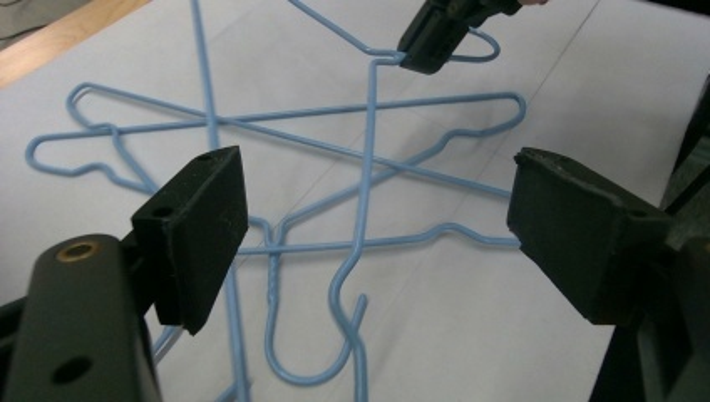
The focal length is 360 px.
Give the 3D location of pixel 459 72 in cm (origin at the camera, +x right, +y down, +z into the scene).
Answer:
(9.0, -11.1, 31.2)

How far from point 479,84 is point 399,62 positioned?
109 mm

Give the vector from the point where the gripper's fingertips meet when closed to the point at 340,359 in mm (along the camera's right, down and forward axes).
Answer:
(-13, 92, 92)

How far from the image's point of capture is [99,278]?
0.200ft

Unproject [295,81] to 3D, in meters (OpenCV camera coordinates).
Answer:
(-0.052, -0.105, 0.317)

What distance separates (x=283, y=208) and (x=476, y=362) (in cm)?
15.2

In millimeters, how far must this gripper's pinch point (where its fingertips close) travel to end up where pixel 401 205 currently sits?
144

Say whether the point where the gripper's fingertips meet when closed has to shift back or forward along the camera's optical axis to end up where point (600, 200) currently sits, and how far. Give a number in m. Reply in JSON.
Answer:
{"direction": "back", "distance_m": 0.033}

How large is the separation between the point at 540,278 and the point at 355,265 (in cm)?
11.2

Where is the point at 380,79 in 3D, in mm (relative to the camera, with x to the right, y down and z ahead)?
(22, -105, 314)

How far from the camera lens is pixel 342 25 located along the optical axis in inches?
13.96

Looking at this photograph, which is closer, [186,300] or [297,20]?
[186,300]

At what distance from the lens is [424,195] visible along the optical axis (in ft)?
0.829

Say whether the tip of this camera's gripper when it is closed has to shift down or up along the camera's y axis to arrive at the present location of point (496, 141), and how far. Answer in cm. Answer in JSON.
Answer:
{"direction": "up", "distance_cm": 4.0}

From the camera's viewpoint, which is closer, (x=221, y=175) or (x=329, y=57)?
(x=221, y=175)

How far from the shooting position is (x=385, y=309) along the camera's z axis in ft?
0.703

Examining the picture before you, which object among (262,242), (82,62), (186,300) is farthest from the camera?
(82,62)

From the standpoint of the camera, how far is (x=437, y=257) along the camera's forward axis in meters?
0.230

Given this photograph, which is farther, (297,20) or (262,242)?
(297,20)

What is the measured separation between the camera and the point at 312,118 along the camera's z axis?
0.294 metres

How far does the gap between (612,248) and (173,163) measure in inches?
11.04

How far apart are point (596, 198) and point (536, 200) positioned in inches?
0.74

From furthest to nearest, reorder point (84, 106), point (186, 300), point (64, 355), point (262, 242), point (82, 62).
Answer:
point (82, 62) > point (84, 106) > point (262, 242) > point (186, 300) > point (64, 355)

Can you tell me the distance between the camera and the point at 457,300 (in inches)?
8.47

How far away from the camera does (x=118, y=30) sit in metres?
0.363

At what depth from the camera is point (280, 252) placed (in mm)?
233

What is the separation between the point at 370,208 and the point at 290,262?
0.065m
